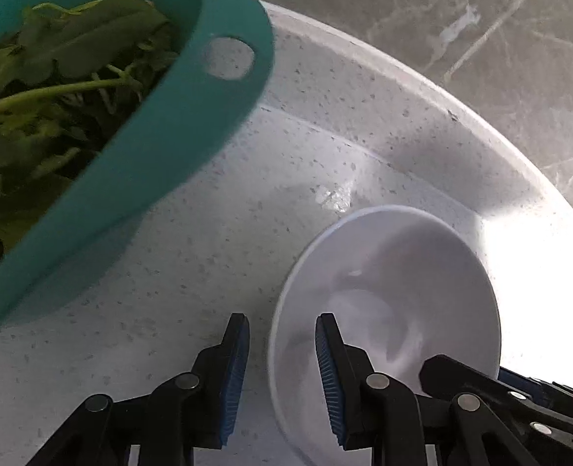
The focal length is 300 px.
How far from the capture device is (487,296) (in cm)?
12.6

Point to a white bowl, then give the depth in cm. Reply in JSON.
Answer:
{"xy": [394, 305], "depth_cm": 15.2}

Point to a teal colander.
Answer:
(172, 136)

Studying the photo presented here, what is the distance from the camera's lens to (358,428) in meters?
0.06

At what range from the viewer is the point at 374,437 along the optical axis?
5.9 cm

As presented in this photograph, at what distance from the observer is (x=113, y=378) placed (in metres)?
0.10

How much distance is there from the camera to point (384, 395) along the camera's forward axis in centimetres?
6.5

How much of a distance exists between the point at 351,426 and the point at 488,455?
0.04m

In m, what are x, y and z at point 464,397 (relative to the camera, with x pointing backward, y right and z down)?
(-0.061, 0.047, 0.042)

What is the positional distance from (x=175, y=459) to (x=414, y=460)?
1.95 inches

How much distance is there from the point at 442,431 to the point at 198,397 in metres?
0.06

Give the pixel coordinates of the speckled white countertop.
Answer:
(193, 245)

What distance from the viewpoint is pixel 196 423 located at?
6.0 centimetres

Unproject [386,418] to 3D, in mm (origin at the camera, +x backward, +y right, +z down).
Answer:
(-58, 23, 42)

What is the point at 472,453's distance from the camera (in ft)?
0.14

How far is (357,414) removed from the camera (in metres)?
0.06
